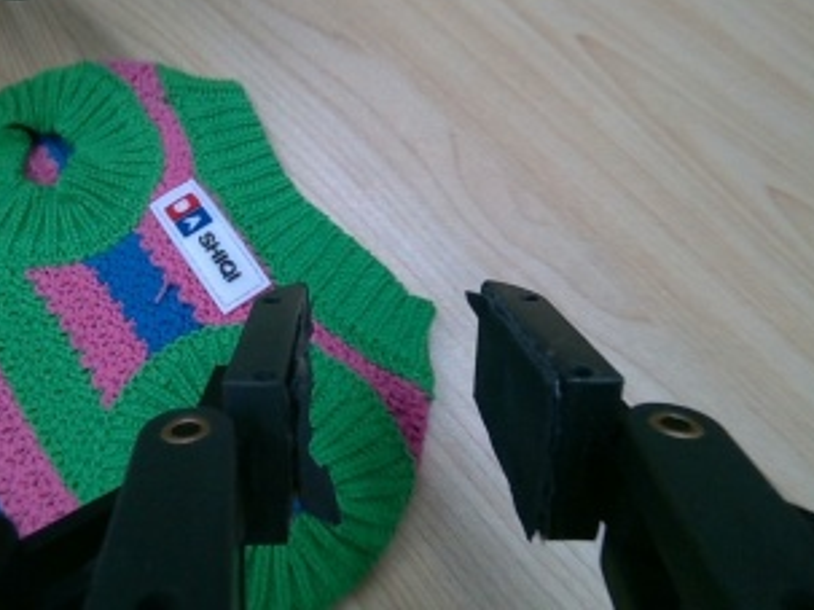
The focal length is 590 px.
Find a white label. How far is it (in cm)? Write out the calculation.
Location: (197, 227)
Endpoints: (186, 261), (232, 229)
Apparent span = sqrt((232 - 186)**2 + (261 - 229)**2) = 56 px
True span ~ 1.5 cm
Depth = focal length * true span / apparent span = 590 * 1.5 / 56 = 15.8 cm
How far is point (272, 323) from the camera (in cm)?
8.4
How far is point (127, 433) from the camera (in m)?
0.132
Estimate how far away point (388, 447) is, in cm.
13.3
